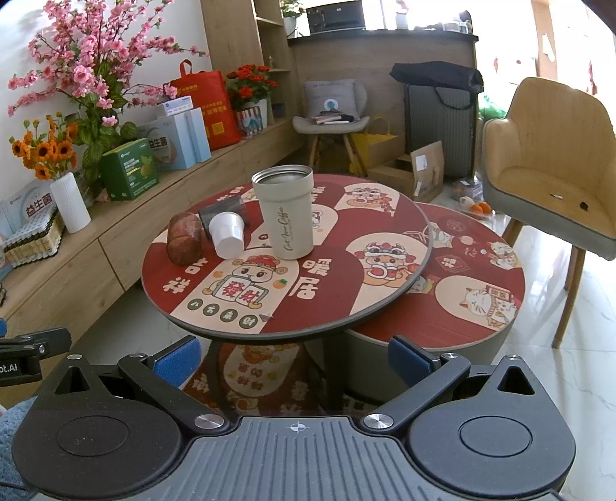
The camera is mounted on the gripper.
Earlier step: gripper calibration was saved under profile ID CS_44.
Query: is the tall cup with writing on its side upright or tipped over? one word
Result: Upright
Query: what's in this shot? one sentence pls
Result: A two-armed gripper faces a round red table with festive cartoon designs and a few cups and small items on it, in a bright room with flowers, boxes and chairs.
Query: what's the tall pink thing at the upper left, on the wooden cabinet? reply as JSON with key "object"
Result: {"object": "pink blossom flowers"}
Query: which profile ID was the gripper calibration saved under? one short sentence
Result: The gripper calibration was saved under profile ID CS_44.
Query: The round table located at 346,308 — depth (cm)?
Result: Approximately 36.5 centimetres
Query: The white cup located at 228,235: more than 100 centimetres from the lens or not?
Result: No
